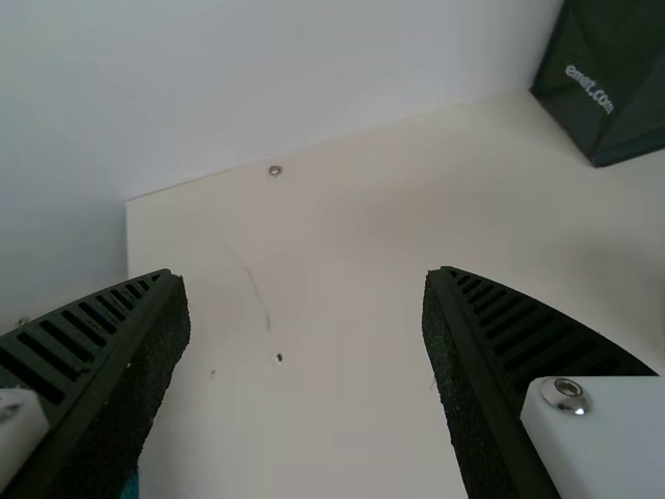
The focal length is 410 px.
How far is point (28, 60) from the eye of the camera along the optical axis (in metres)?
0.31

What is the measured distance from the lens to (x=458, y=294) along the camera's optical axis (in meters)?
0.10

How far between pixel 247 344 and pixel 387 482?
157 mm

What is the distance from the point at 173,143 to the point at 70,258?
0.22 meters

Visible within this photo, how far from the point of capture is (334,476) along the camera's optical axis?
0.993 feet

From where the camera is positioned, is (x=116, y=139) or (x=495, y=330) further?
(x=116, y=139)

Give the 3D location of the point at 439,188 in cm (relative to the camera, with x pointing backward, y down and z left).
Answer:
(-42.1, -5.7, -11.1)

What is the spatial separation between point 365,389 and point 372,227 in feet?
0.51

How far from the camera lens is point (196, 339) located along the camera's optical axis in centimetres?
36.6

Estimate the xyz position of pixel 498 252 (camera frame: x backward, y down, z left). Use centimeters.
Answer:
(-38.0, 0.8, -15.6)

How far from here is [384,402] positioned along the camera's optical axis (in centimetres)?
32.5

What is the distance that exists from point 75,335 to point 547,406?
0.09m

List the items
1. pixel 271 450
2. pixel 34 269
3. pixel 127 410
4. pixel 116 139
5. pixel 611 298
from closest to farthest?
pixel 127 410 < pixel 271 450 < pixel 611 298 < pixel 116 139 < pixel 34 269

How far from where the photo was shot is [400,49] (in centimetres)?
39.2

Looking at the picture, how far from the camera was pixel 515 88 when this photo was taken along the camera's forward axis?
47.6 centimetres

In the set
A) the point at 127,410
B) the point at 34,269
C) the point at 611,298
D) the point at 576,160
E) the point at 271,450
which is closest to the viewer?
the point at 127,410

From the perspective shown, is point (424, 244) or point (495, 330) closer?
point (495, 330)

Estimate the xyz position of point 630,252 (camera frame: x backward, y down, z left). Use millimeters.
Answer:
(-367, 8, -273)

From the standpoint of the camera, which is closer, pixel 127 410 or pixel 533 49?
pixel 127 410

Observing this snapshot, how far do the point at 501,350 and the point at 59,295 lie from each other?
2.050 ft

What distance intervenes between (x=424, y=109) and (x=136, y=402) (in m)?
0.45

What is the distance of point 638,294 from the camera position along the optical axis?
0.35 meters

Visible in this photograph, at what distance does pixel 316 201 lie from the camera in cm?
42.7
